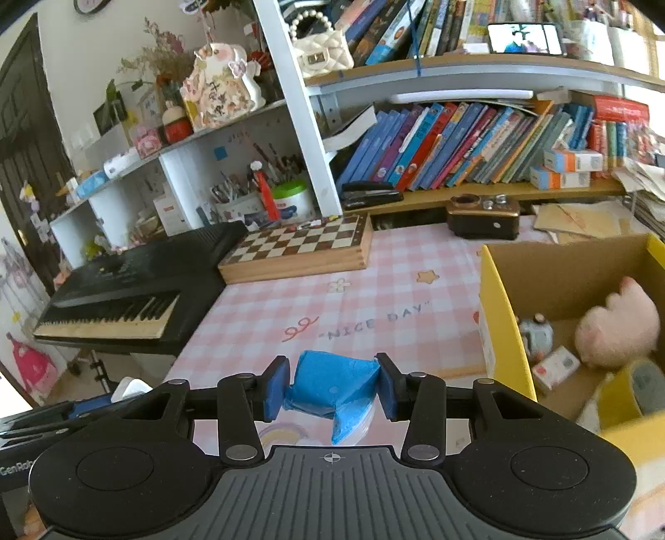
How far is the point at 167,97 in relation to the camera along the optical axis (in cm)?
66.3

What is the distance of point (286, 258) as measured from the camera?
0.53m

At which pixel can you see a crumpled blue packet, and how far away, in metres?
[333, 384], 0.120 metres

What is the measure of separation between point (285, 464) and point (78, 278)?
1.26 meters

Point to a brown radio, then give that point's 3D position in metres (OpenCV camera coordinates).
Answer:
(482, 212), at (0.251, -0.126, 0.473)

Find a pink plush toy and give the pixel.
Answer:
(619, 328)

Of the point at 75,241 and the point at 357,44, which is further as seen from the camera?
the point at 75,241

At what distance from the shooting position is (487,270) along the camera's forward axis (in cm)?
26.8

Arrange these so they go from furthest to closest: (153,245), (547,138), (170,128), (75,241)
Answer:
(75,241) > (153,245) > (170,128) > (547,138)

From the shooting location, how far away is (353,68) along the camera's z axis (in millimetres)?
461

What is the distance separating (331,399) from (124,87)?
1232 millimetres

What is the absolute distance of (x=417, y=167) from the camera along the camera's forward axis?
0.61m

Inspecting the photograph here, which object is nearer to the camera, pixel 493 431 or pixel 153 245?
pixel 493 431

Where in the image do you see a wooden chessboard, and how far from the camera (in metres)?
[304, 245], 0.543 metres

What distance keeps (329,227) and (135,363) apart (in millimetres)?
1264

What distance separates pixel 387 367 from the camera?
0.389ft

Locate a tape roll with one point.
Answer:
(636, 391)

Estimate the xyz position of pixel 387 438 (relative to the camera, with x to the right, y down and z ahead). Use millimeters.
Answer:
(50, 143, 266)

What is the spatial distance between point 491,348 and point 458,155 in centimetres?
47.4

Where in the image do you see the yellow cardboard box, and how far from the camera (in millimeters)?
[499, 316], 228 millimeters

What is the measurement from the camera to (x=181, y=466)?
0.05 m

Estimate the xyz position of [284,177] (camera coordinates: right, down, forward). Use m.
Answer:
(-0.131, -0.291, 0.786)

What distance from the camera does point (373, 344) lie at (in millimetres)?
374
